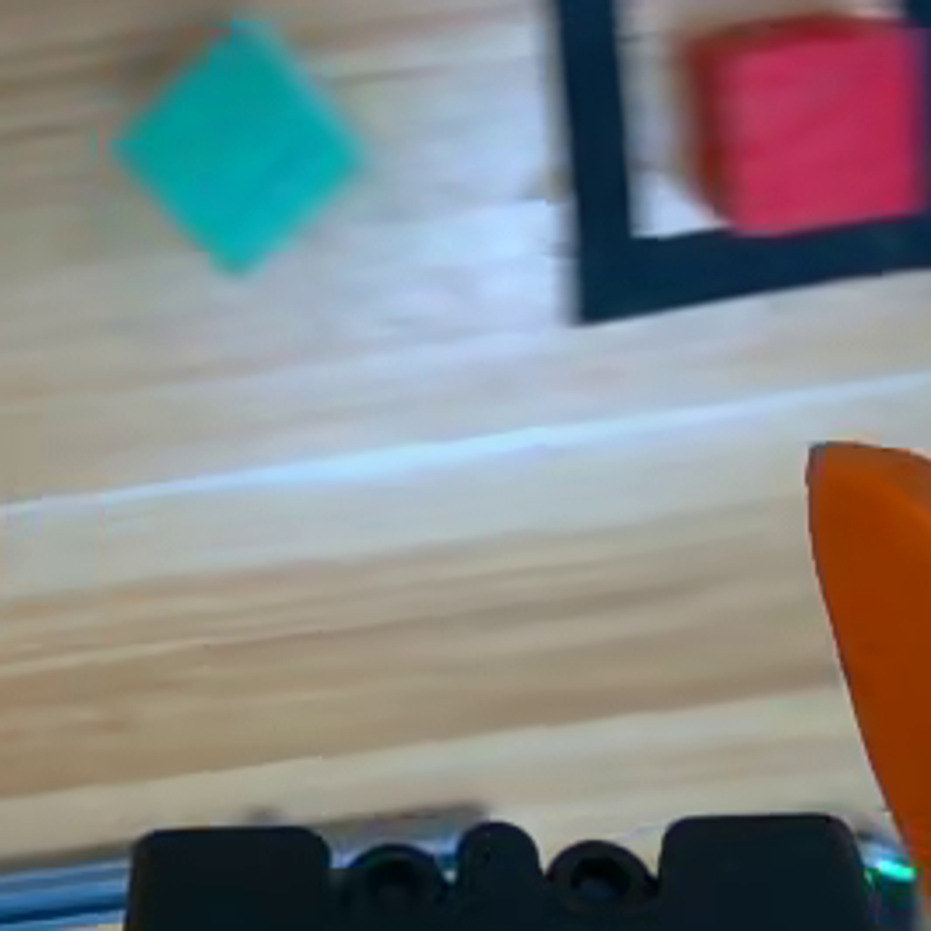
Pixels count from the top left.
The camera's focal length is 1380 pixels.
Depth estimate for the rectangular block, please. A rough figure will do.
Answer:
~0.30 m
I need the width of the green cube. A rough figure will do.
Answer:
~0.04 m
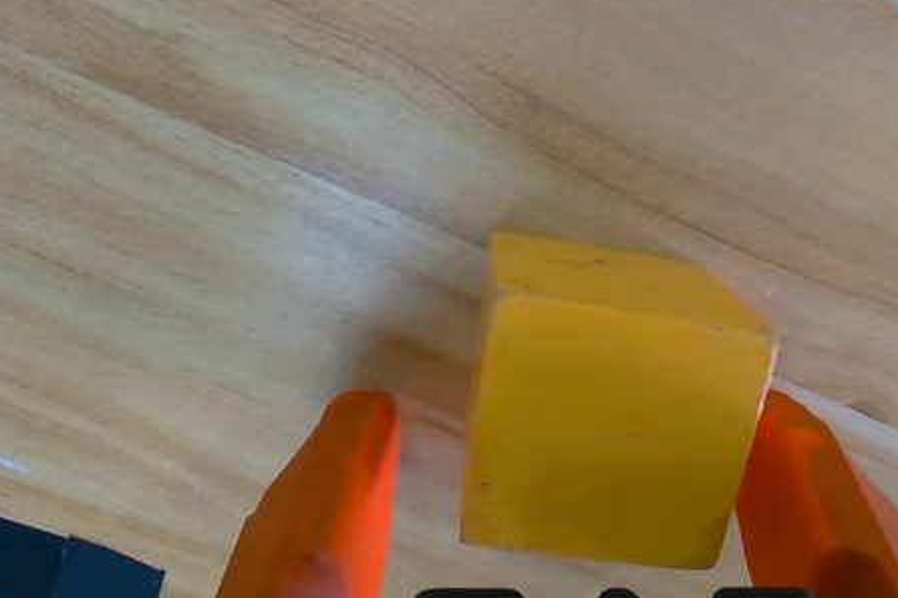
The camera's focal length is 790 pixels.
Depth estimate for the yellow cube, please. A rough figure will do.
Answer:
~0.11 m
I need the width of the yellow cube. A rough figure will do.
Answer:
~0.04 m
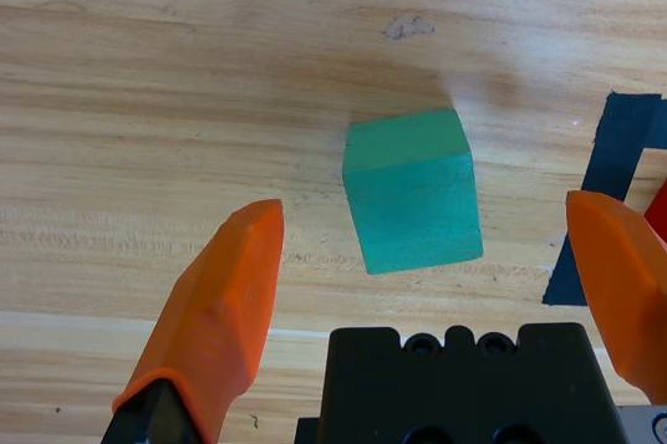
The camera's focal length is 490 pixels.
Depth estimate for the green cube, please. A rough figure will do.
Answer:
~0.15 m
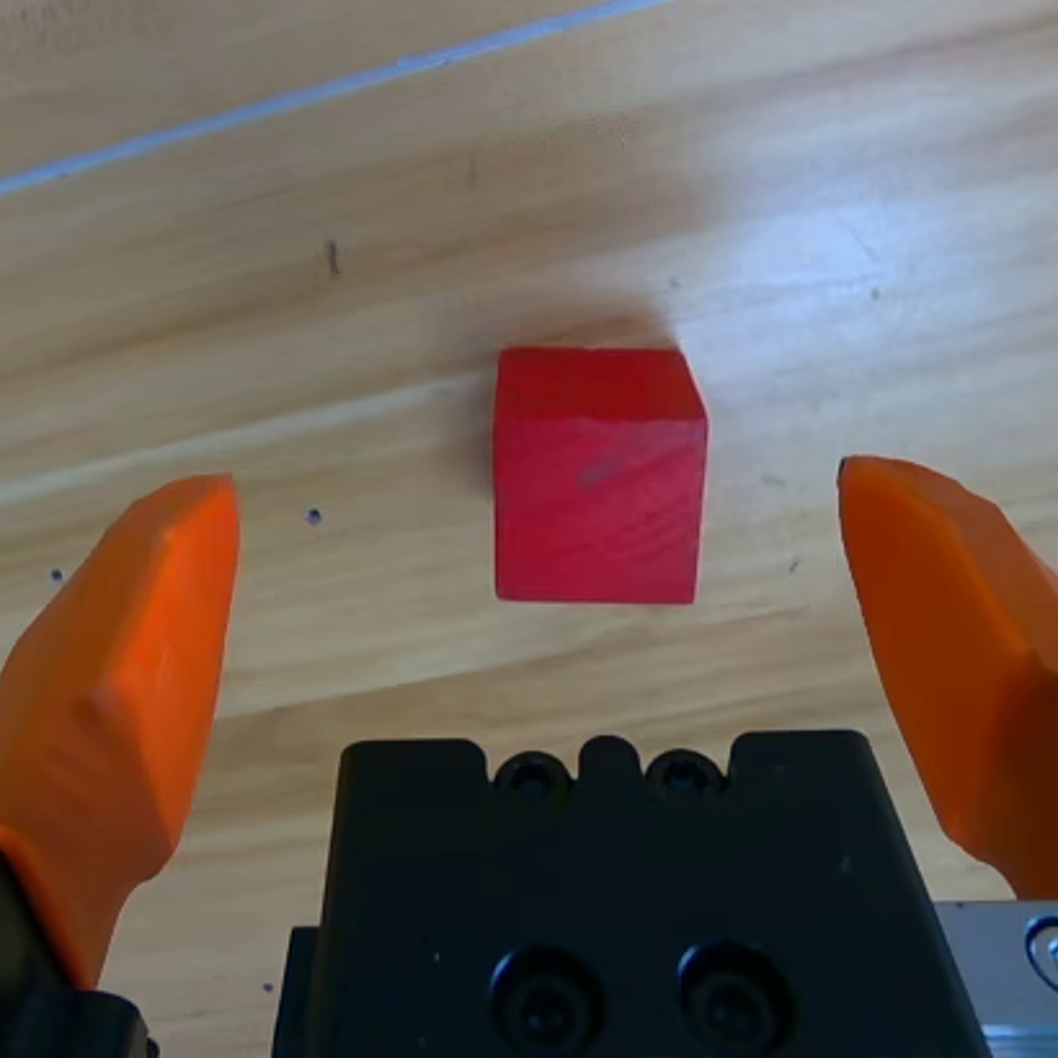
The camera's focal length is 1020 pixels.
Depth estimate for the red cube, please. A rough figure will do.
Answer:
~0.19 m
